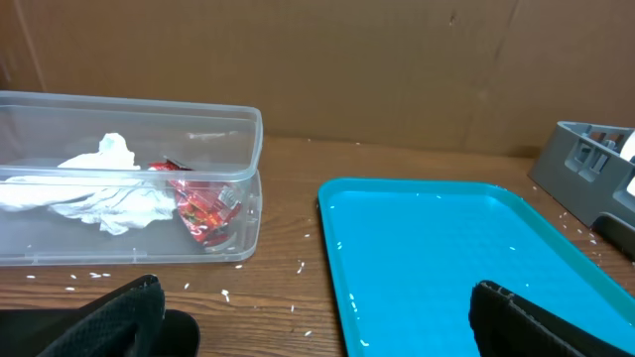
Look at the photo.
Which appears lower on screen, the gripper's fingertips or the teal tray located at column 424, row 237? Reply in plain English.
In the camera image, the gripper's fingertips appear lower than the teal tray located at column 424, row 237.
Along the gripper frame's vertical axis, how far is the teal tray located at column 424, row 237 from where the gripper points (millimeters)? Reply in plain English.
In the gripper's frame, the vertical correction needed to align with the teal tray located at column 424, row 237 is 162 millimeters down.
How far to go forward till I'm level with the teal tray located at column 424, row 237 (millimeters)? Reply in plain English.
For the fingertips to be even with the teal tray located at column 424, row 237, the arm must advance 248 millimeters.
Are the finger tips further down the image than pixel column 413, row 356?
No.
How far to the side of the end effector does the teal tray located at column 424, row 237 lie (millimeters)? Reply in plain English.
The side offset from the fingertips to the teal tray located at column 424, row 237 works out to 128 millimeters to the right.
